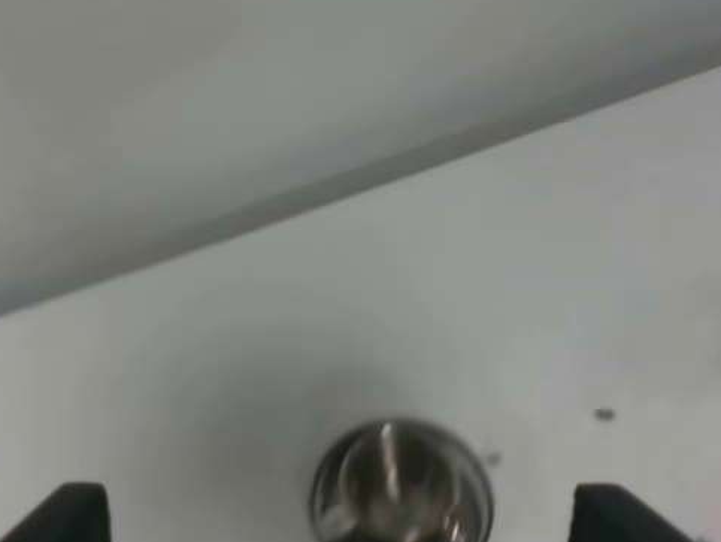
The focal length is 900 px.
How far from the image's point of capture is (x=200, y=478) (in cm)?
44.9

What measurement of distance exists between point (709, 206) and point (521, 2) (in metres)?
0.163

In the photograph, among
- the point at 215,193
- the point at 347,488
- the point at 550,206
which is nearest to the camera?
the point at 347,488

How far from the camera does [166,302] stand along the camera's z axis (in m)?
0.507

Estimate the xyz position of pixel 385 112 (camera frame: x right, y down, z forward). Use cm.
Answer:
(1.6, -10.1, 58.5)

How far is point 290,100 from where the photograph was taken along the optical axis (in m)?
0.536

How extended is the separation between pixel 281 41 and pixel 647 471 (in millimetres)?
290

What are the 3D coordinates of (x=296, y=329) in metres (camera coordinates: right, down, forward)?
(-0.035, 0.032, 0.495)

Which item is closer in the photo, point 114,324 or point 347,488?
point 347,488

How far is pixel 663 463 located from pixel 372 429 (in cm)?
14.2

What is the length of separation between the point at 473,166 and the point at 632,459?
200 millimetres

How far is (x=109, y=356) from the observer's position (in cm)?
48.9

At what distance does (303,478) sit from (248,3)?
0.786 feet

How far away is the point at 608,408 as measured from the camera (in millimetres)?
463

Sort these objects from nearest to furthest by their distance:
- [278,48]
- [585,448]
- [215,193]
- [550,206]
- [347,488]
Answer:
[347,488] < [585,448] < [278,48] < [550,206] < [215,193]

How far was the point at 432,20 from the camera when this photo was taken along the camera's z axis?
53.3 cm

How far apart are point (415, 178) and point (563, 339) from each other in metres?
0.138

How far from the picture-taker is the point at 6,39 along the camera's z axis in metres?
0.416

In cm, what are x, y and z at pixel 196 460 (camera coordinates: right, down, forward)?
(-8.3, 9.6, 45.4)

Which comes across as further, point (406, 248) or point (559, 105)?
point (559, 105)

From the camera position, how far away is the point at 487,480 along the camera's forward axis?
1.443 ft

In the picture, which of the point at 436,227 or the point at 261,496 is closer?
the point at 261,496

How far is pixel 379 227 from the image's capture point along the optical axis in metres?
0.533
